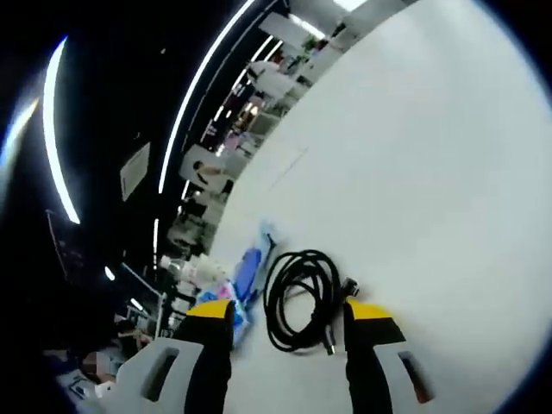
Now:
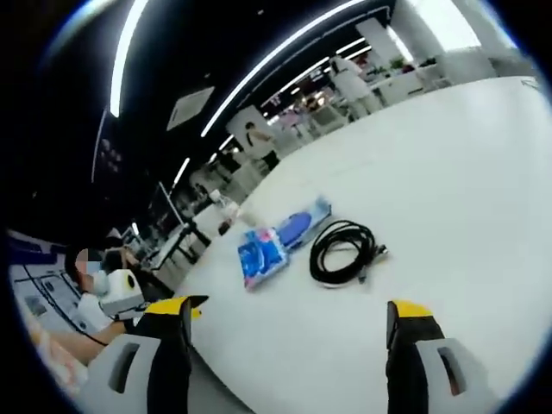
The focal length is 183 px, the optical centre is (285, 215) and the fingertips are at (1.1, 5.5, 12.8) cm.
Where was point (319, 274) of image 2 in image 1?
[282, 337]
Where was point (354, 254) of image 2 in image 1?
[311, 301]
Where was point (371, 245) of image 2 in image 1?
[331, 278]
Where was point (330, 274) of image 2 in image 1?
[296, 335]
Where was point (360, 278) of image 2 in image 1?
[327, 347]
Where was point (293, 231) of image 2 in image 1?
[247, 278]
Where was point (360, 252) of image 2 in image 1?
[316, 296]
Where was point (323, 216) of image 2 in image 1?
[268, 249]
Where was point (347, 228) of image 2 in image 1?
[296, 262]
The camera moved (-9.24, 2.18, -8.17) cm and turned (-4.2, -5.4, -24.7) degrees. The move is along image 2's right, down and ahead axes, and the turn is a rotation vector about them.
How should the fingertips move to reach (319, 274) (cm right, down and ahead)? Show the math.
Same point in image 1: (282, 337)
Lens distortion: too large to triangulate
Estimated depth ≈ 25.3 cm
Right of the camera ≈ 5.0 cm
Down from the camera ≈ 8.6 cm
Offset = (right, down, depth) - fingertips = (5.0, 8.6, 25.3) - (1.1, 5.5, 12.8) = (3.9, 3.1, 12.5) cm
Between the fingers? no
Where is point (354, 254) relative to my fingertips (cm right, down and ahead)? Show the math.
Same point in image 1: (311, 301)
Lens distortion: too large to triangulate
Estimated depth ≈ 25.2 cm
Right of the camera ≈ 10.2 cm
Down from the camera ≈ 5.8 cm
Offset = (right, down, depth) - fingertips = (10.2, 5.8, 25.2) - (1.1, 5.5, 12.8) = (9.1, 0.3, 12.4) cm
Between the fingers? no
